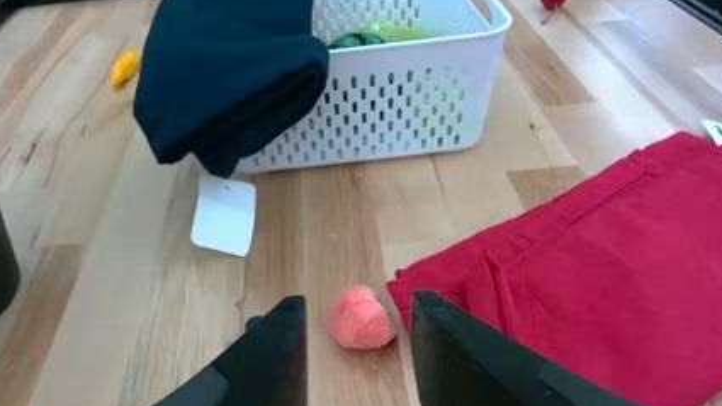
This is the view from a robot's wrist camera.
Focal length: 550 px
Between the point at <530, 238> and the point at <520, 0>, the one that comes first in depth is the point at <530, 238>.
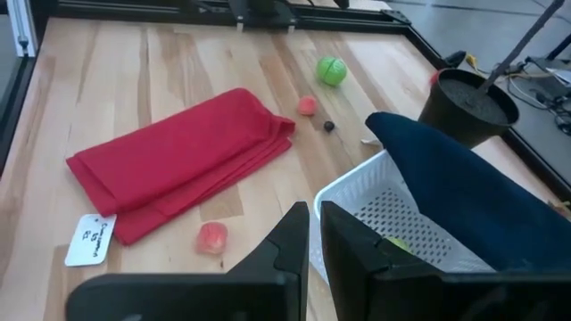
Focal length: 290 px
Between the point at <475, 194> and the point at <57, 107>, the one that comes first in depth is the point at <475, 194>.
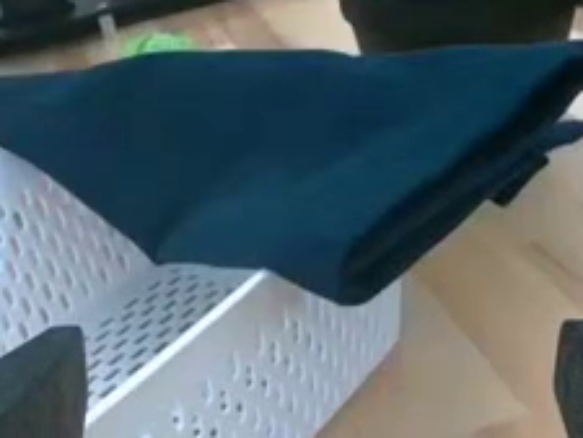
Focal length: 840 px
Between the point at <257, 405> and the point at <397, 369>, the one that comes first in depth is the point at <257, 405>.
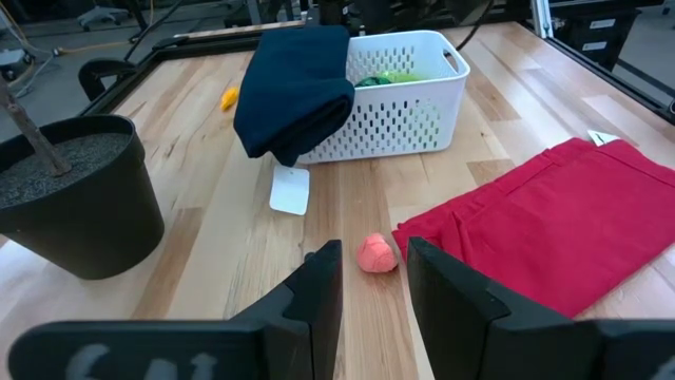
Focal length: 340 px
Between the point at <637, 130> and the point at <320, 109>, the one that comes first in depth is the point at <320, 109>.
